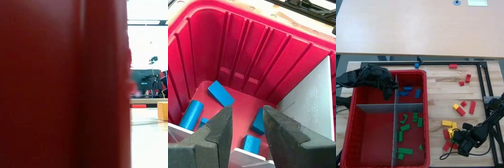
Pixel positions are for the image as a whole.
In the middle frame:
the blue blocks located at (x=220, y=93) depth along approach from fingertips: 22.7cm
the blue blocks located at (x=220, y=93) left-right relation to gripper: left
